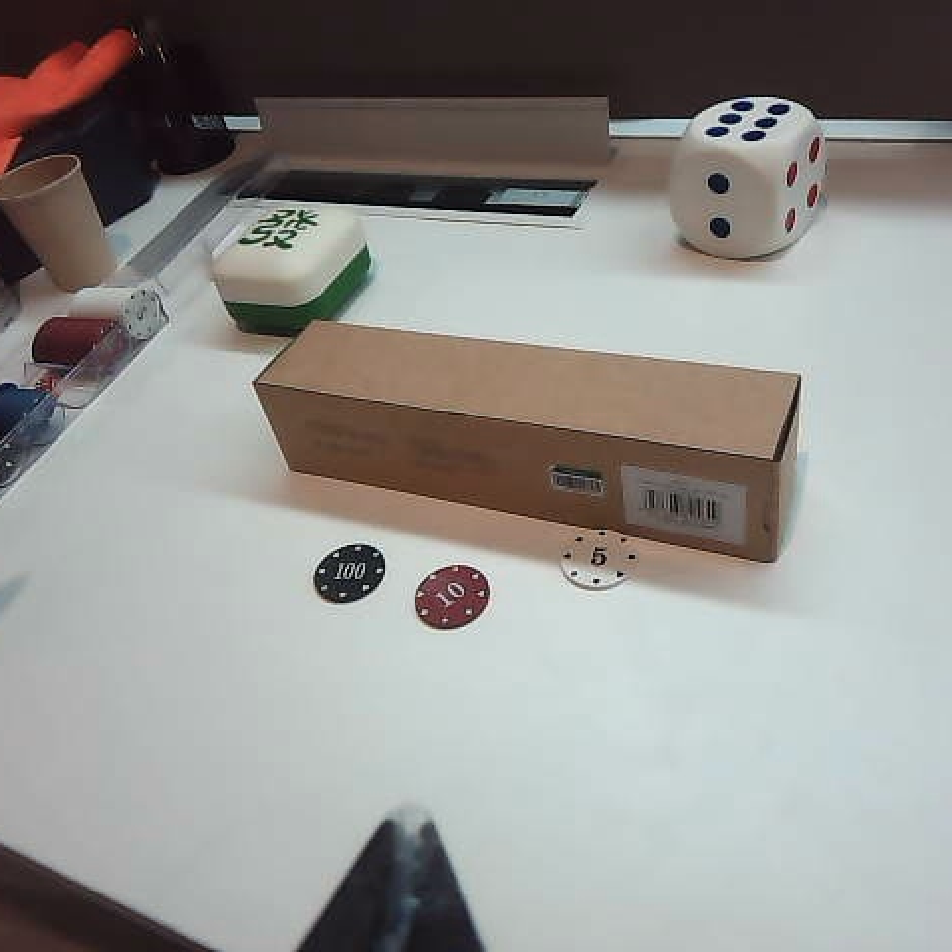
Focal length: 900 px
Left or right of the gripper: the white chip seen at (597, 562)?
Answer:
The answer is right.
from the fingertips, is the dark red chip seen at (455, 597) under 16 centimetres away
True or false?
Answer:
False
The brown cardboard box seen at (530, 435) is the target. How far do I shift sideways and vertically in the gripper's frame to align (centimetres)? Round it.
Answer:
Move 2 centimetres to the right and 14 centimetres down.
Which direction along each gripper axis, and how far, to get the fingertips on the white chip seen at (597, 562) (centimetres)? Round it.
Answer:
In the end effector's own frame, reaching the white chip seen at (597, 562) takes a move of 6 centimetres to the right, 19 centimetres down and 30 centimetres forward.
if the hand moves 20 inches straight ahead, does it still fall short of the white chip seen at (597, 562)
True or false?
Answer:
False
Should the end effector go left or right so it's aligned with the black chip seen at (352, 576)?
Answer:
Hmm, left.
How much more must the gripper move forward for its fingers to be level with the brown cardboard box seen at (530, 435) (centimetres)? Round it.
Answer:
33 centimetres.
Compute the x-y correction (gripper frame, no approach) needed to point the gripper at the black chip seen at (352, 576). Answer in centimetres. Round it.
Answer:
The sideways and vertical offset from the gripper's axis to the black chip seen at (352, 576) is 7 centimetres to the left and 22 centimetres down.
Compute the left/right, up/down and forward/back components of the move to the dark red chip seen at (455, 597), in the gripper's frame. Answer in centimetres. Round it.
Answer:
In the end effector's own frame, reaching the dark red chip seen at (455, 597) takes a move of 2 centimetres to the left, 21 centimetres down and 29 centimetres forward.
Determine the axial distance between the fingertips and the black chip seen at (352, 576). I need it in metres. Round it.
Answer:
0.32 metres or so.
